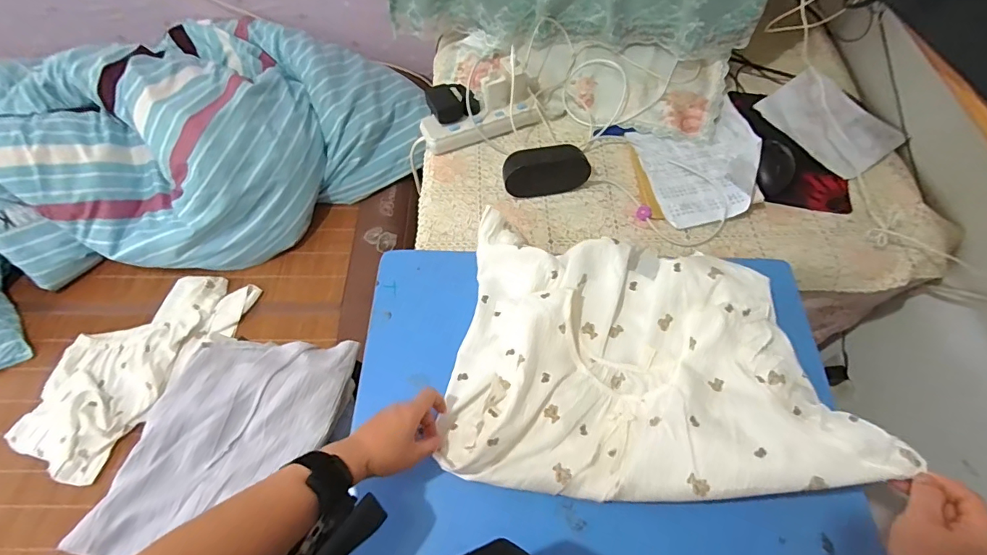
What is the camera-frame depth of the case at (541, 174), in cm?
73.5
